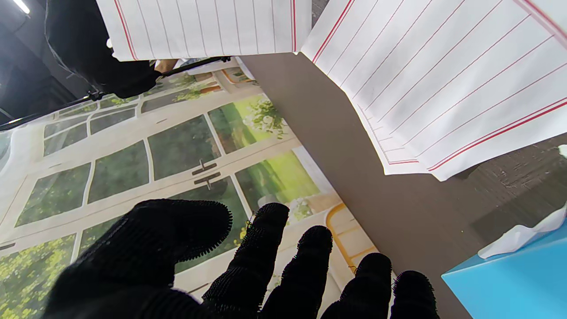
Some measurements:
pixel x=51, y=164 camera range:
74.5 centimeters
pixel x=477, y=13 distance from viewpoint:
15.1 centimeters
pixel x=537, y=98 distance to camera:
14.1 centimeters
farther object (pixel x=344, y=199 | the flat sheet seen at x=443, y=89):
pixel x=344, y=199
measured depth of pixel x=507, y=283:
15.0 centimeters
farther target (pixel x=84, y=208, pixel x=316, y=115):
pixel x=84, y=208
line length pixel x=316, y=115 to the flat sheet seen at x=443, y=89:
30.6 centimeters
